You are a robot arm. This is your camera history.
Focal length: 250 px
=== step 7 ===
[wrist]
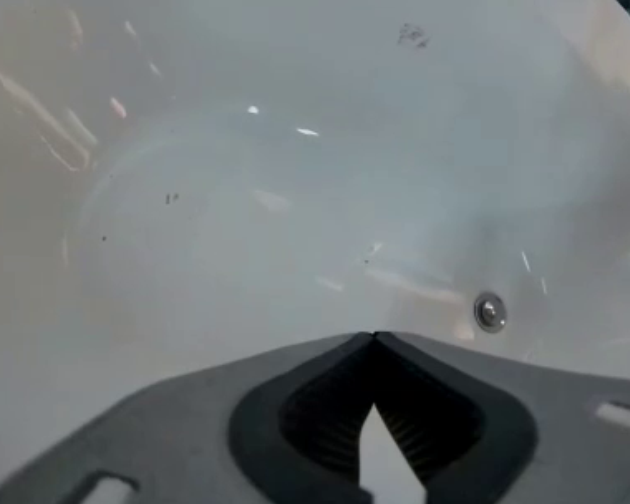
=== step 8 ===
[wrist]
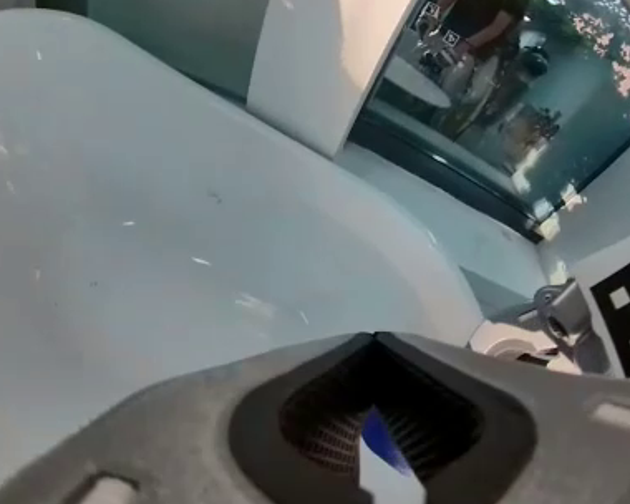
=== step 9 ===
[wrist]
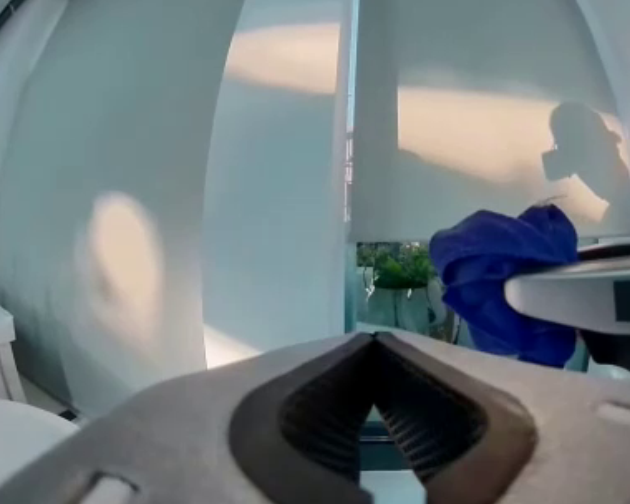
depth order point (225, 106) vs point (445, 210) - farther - Point (445, 210)
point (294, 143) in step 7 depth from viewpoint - 38.5 cm
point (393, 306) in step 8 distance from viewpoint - 49.8 cm
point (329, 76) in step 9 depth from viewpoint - 32.6 cm
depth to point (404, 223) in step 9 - 46.4 cm
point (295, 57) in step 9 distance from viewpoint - 33.5 cm
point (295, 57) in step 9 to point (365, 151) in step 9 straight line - 22.4 cm
